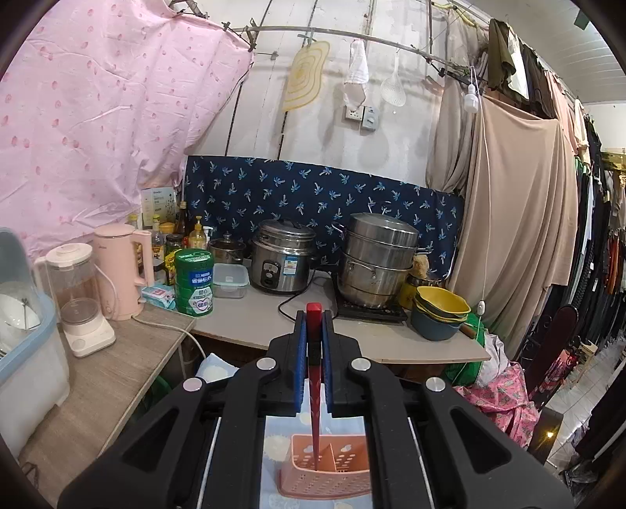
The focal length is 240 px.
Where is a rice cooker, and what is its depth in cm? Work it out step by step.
Pixel: (282, 259)
Edge pixels: (272, 292), (289, 220)
Size in the image = √((289 - 272)² + (292 - 220)²) = 74 px
Real size ≈ 28.9 cm
Depth = focal length · real size / size in the image = 240 · 28.9 / 74 = 93.7 cm
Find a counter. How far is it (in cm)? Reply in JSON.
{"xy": [254, 317], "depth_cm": 74.7}
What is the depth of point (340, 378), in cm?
7.2
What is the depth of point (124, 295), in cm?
49.0
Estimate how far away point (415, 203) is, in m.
1.11
